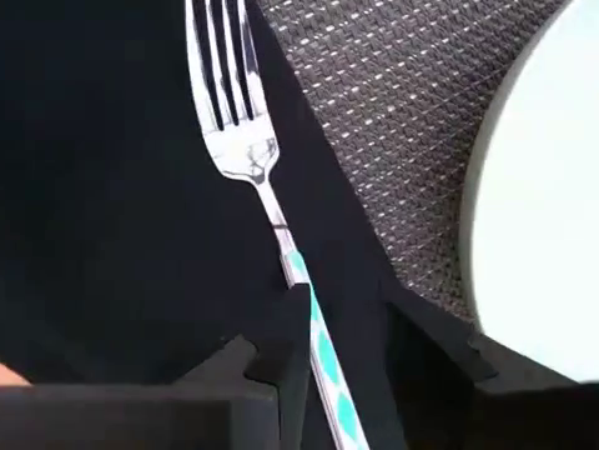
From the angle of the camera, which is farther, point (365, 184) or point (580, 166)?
point (580, 166)

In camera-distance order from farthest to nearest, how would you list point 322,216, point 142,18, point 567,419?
point 322,216 > point 142,18 > point 567,419

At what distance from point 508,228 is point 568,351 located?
7.8 cm

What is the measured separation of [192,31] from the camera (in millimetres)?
125

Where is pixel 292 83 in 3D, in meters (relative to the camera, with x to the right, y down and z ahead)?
(-0.002, -0.049, 0.142)

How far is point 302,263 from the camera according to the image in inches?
5.95

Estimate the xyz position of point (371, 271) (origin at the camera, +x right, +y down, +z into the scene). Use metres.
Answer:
(0.029, 0.019, 0.164)

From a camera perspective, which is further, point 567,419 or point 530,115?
point 530,115

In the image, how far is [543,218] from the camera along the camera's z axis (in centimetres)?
18.8

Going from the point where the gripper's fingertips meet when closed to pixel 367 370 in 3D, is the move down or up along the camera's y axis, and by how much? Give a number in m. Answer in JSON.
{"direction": "down", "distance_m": 0.041}

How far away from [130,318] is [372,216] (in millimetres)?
100

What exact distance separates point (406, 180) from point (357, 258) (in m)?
0.040

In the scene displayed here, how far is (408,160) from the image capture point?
16.9cm

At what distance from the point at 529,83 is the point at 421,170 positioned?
55mm

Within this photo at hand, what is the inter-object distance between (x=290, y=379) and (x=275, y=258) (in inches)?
3.41

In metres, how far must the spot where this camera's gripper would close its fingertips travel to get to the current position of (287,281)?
0.044

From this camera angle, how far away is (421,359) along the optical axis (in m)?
0.073

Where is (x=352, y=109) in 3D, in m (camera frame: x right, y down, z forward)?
(0.021, -0.045, 0.157)

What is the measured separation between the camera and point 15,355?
0.423 feet

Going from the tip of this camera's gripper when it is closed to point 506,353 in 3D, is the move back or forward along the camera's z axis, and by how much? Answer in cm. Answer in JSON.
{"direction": "back", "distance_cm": 4.4}

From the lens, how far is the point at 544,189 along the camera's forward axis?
18.5 centimetres

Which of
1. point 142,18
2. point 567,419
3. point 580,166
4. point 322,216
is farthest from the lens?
point 580,166

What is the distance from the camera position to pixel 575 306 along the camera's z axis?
205 mm

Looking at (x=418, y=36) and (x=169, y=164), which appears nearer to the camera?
(x=169, y=164)

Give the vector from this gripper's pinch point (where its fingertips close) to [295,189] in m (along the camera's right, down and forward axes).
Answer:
(-0.014, -0.033, 0.038)

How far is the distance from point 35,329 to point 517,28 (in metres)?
0.215

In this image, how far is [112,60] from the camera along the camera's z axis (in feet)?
0.395
